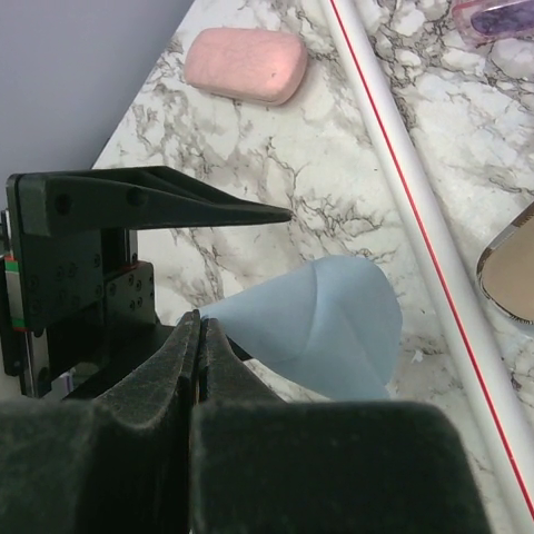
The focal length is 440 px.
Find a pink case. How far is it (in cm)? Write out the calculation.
Pixel: (256, 66)
Edge pixels: (238, 98), (252, 29)
Apparent size = √((252 − 238)² + (98 − 29)²) = 70 px
Real size ≈ 6.3 cm
Depth = focal length × real size / apparent size = 440 × 6.3 / 70 = 39.6 cm
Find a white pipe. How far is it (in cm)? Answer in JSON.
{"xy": [533, 497], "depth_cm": 22.4}
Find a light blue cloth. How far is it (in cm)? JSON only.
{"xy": [320, 323], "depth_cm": 17.3}
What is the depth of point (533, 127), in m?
0.28
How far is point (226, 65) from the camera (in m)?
0.42
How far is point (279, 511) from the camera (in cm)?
2.8
